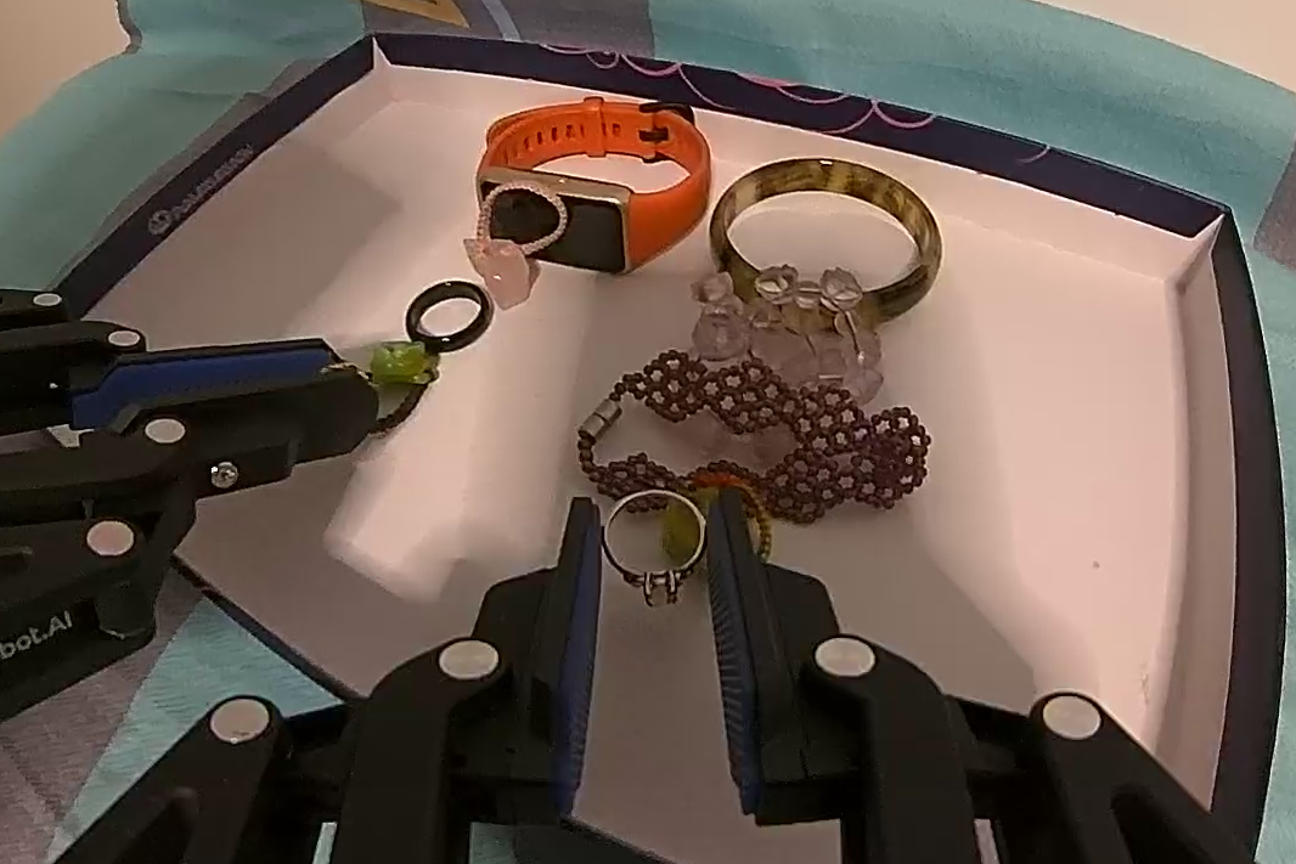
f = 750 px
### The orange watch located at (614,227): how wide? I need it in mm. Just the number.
61

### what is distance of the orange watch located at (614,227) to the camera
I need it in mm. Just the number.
184

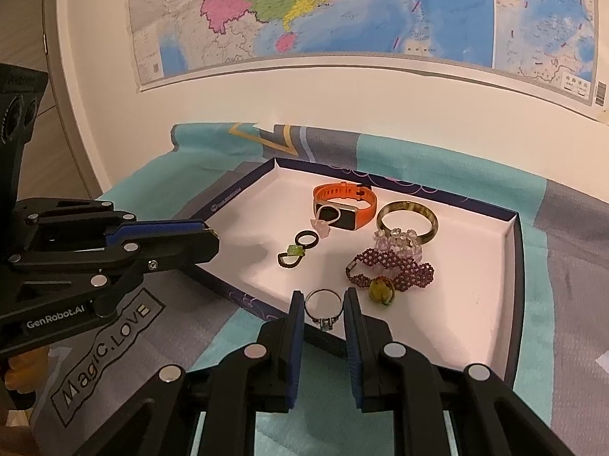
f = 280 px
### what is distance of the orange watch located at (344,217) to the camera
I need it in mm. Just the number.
264

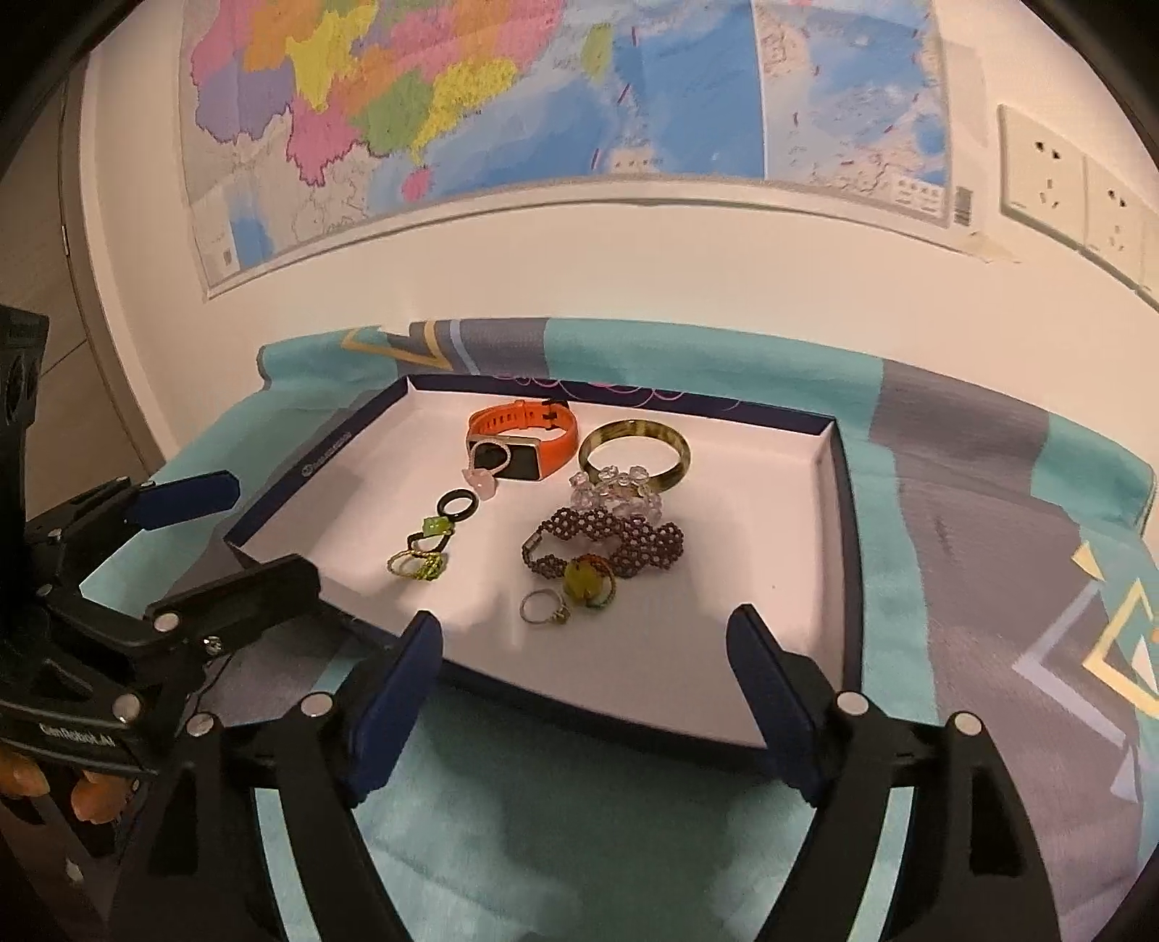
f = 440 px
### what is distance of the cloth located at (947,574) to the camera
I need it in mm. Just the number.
165

